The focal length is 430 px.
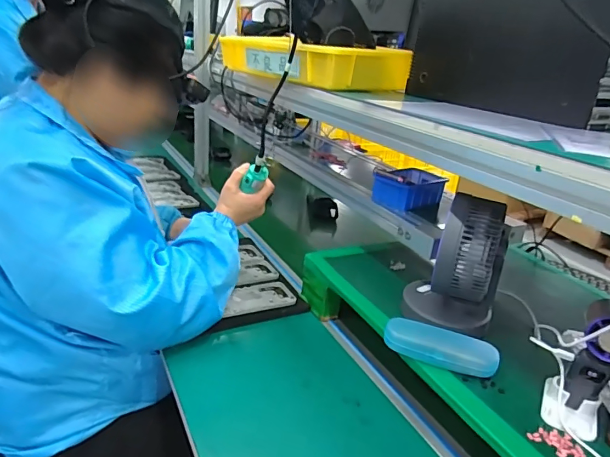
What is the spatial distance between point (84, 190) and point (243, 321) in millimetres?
366

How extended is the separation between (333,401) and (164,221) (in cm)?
55.3

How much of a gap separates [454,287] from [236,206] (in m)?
0.409

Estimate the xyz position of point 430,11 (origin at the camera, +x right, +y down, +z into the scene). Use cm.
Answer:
(24.1, -41.7, 83.5)

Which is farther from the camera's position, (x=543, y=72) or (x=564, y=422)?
(x=543, y=72)

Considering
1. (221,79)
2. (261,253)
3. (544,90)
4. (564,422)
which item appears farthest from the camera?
(221,79)

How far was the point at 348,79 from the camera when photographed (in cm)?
82.3

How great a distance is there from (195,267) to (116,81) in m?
0.328

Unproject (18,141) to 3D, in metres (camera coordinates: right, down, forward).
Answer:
(-0.416, -0.127, 0.630)

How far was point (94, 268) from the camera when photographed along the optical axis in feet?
1.985

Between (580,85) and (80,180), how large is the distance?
72.3 cm

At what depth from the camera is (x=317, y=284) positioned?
33.22 inches

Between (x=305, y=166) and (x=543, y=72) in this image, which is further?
(x=305, y=166)

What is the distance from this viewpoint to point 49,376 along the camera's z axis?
686mm

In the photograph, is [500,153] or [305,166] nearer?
[500,153]

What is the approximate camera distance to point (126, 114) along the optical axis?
0.743 metres

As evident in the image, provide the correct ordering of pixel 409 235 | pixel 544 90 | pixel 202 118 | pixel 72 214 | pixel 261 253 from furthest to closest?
pixel 202 118 > pixel 261 253 > pixel 409 235 > pixel 544 90 > pixel 72 214

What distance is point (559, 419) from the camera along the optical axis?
52.2 centimetres

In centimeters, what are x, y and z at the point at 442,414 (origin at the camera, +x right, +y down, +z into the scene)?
(20.9, 28.3, 65.9)

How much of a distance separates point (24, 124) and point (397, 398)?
700 mm

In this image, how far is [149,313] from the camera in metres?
0.632

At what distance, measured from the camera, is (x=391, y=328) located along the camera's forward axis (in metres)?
0.630

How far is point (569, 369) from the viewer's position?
20.69 inches
